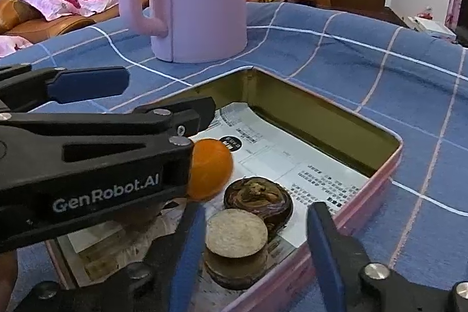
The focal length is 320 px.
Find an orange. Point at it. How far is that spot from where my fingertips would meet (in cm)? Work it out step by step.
Where the fingertips would meet: pixel (256, 215), depth ≈ 12.9 cm
Orange: pixel (211, 168), depth ≈ 19.3 cm
Ahead = object depth − fingertip depth = 19.3 − 12.9 = 6.4 cm
Right of the fingertips ≈ -2.7 cm
Down from the fingertips ≈ -1.2 cm
Total distance = √(ahead² + right² + down²) = √(6.4² + (-2.7)² + (-1.2)²) = 7.0 cm
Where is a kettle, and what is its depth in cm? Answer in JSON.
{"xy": [197, 21], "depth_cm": 36.9}
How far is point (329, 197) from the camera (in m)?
0.206
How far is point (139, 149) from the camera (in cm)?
9.1
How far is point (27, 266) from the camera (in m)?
0.144
